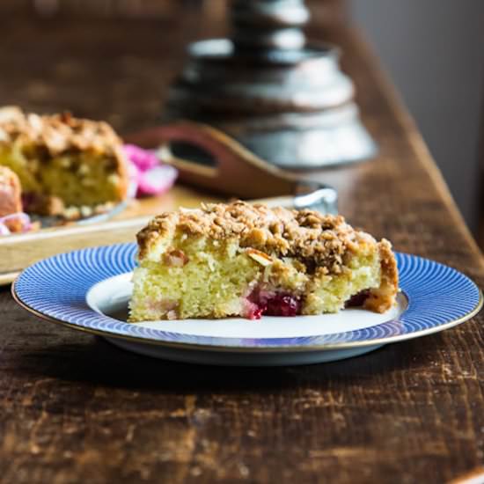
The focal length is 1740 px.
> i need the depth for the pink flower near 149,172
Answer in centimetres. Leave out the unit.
111
